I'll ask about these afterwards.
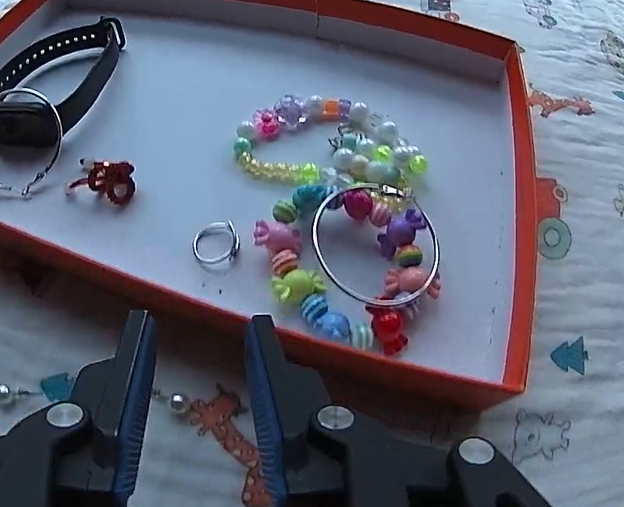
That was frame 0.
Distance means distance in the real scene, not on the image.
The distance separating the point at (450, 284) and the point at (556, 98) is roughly 15.7 cm.
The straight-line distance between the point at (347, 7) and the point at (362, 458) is 23.7 cm.
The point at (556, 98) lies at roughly 25.1 cm from the camera.
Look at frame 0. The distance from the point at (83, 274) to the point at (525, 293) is 16.1 cm.
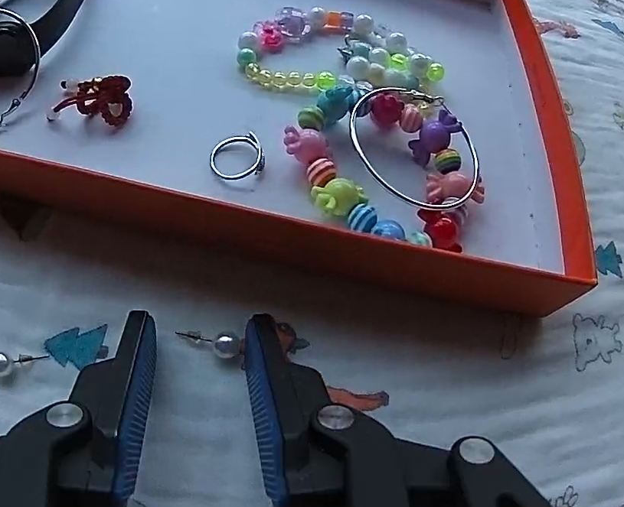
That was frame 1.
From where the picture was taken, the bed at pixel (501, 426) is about 13.3 cm away.
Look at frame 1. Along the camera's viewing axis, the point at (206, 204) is 11.5 cm out.
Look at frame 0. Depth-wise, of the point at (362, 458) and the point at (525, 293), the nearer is the point at (362, 458).
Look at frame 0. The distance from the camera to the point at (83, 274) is 15.9 cm.
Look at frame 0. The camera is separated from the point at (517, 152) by 20.0 cm.
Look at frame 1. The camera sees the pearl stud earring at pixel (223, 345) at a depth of 12.8 cm.
